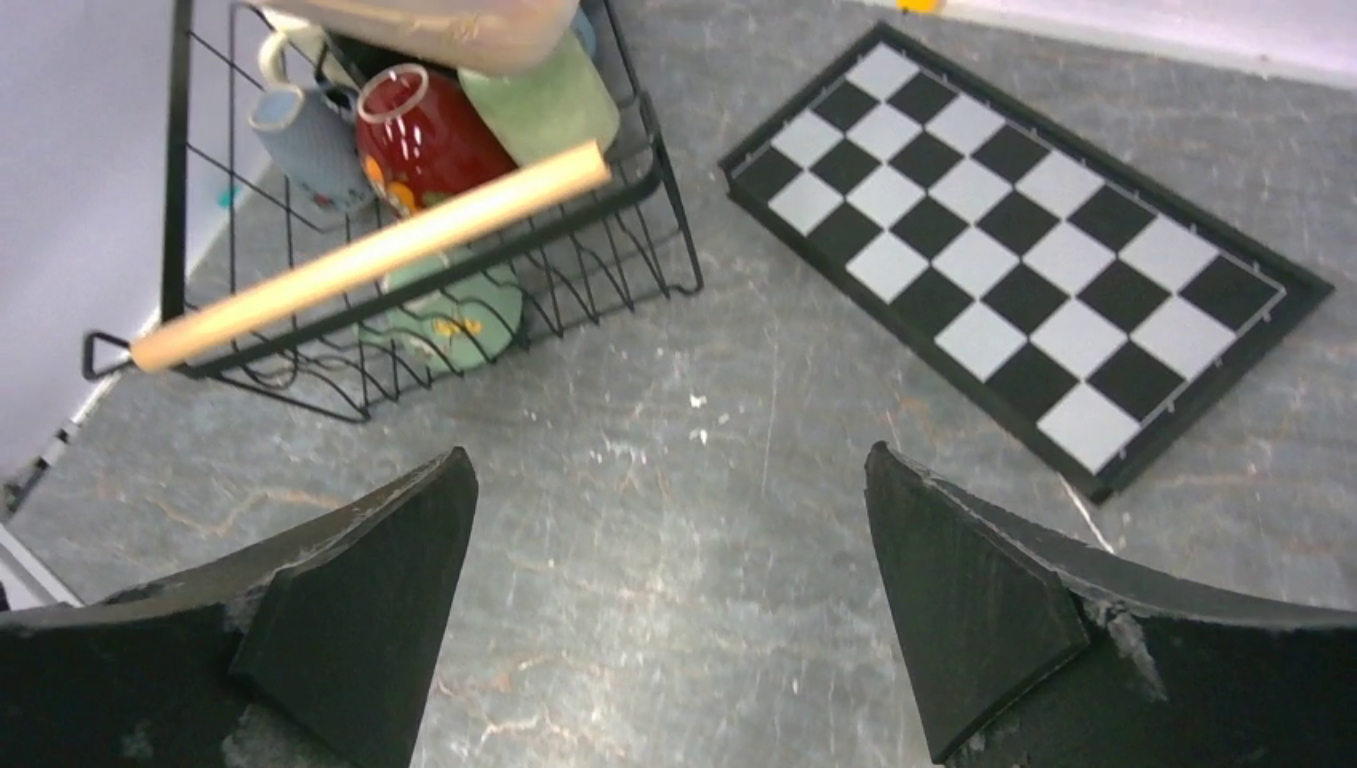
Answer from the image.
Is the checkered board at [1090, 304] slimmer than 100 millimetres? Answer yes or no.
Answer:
No.
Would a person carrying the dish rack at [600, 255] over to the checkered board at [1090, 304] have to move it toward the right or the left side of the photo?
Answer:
Right.
